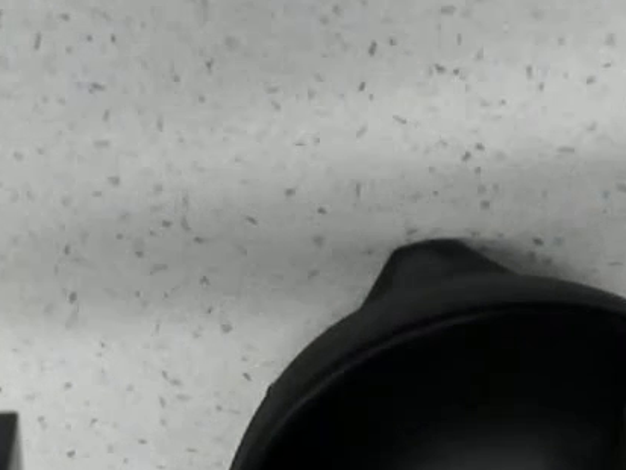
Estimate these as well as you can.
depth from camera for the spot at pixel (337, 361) The camera is 9.2 inches from the spot at pixel (337, 361).
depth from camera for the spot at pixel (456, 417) The camera is 10.9 inches from the spot at pixel (456, 417).
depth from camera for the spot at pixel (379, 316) The camera is 9.5 inches from the spot at pixel (379, 316).
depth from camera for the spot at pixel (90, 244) The camera is 10.9 inches from the spot at pixel (90, 244).
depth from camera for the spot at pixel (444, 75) The camera is 10.6 inches from the spot at pixel (444, 75).
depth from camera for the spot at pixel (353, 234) The camera is 11.3 inches from the spot at pixel (353, 234).
